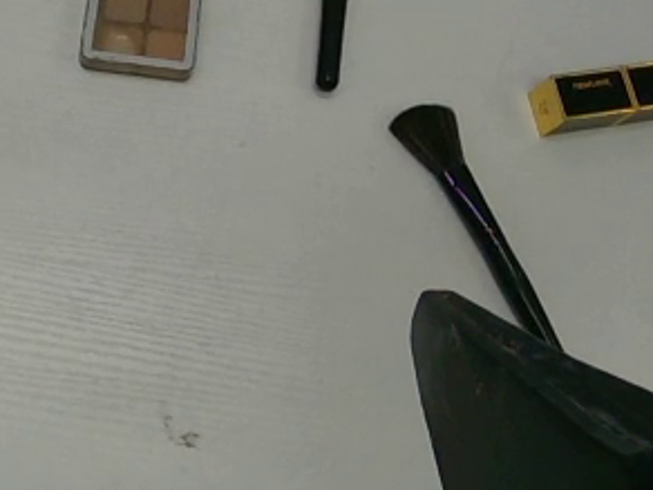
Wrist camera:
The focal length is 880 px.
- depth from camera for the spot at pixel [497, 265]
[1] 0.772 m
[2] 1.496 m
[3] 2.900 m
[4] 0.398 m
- 4
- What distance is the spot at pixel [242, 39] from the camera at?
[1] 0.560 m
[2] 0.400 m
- 2
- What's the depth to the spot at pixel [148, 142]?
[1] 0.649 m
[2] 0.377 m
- 2
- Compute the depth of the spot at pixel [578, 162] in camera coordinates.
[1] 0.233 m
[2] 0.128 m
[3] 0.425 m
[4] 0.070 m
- 3
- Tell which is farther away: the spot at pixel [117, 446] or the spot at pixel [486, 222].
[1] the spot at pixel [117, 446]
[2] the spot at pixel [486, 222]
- 2
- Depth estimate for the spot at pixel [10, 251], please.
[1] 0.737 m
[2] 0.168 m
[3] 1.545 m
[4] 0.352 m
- 4
